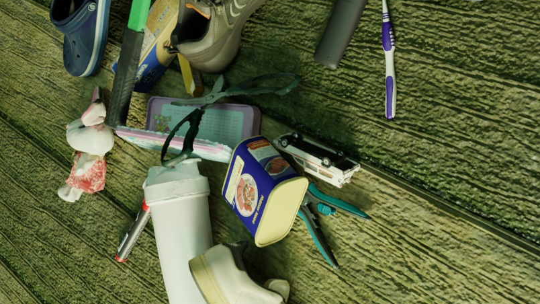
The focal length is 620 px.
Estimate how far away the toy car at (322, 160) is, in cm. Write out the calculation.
Edge pixels: (274, 139), (352, 176)
Physical size ≈ 11.0 cm
Size in pixels = √((352 − 274)² + (176 − 139)²) = 86 px
Depth = focal length × physical size ÷ size in pixels = 620 × 11.0 ÷ 86 = 79.3 cm
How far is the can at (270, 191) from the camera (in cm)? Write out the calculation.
Edge pixels: (230, 160), (293, 222)
Physical size ≈ 11.6 cm
Size in pixels = √((293 − 230)² + (222 − 160)²) = 88 px
Depth = focal length × physical size ÷ size in pixels = 620 × 11.6 ÷ 88 = 81.7 cm
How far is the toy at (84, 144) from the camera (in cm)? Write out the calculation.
Edge pixels: (96, 87), (81, 196)
Physical size ≈ 18.5 cm
Size in pixels = √((96 − 81)² + (196 − 87)²) = 110 px
Depth = focal length × physical size ÷ size in pixels = 620 × 18.5 ÷ 110 = 104.3 cm
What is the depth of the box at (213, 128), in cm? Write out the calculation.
Edge pixels: (117, 127), (244, 140)
Physical size ≈ 18.5 cm
Size in pixels = √((244 − 117)² + (140 − 127)²) = 128 px
Depth = focal length × physical size ÷ size in pixels = 620 × 18.5 ÷ 128 = 89.6 cm
